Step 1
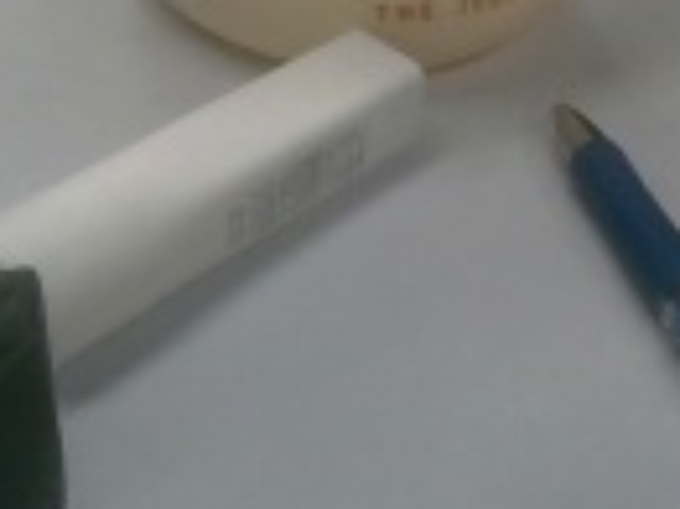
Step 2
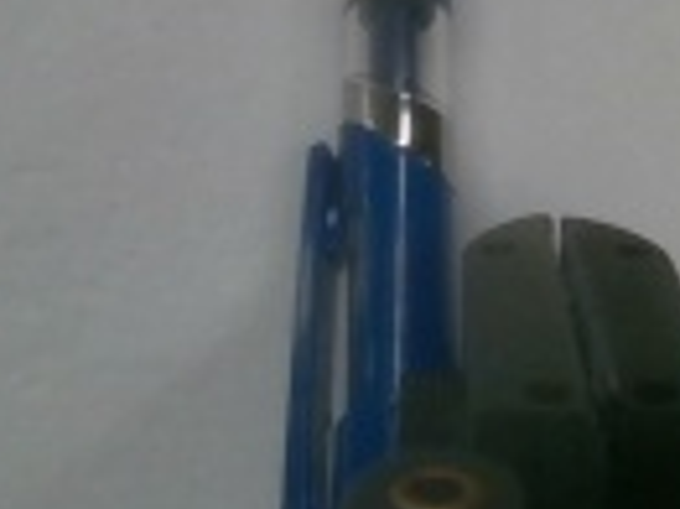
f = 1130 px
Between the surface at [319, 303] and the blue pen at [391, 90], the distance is 2.5cm.
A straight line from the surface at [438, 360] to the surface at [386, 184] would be 1.6cm long.
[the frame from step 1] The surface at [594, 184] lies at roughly 21.0cm from the camera.
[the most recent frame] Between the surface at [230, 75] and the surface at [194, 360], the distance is 3.3cm.
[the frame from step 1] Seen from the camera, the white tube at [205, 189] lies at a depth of 18.5cm.
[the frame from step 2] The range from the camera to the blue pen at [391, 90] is 11.9cm.
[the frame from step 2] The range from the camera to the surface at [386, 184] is 9.6cm.
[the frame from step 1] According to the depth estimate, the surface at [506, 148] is 22.8cm from the camera.
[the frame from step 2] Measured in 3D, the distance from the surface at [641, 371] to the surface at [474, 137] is 5.0cm.
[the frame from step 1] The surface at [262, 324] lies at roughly 19.1cm from the camera.
